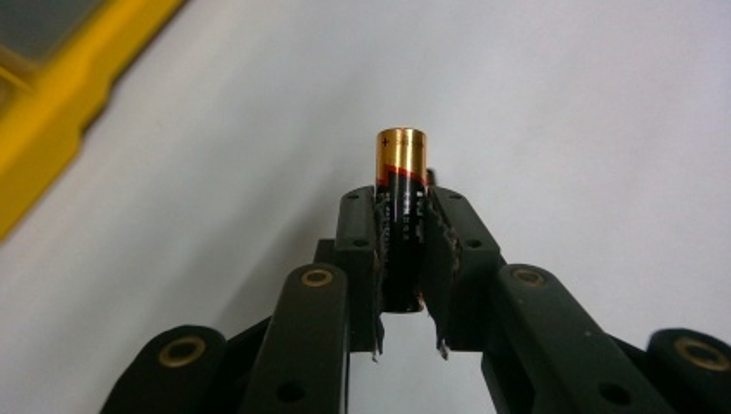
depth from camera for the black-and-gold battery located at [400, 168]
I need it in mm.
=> ~89 millimeters
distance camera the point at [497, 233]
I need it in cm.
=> ~16.1 centimeters
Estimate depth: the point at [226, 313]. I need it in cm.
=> ~14.9 centimeters
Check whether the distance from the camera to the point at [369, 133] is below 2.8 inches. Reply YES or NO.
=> NO
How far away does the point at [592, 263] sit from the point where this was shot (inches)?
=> ~6.3 inches
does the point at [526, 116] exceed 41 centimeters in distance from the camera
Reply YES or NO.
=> NO
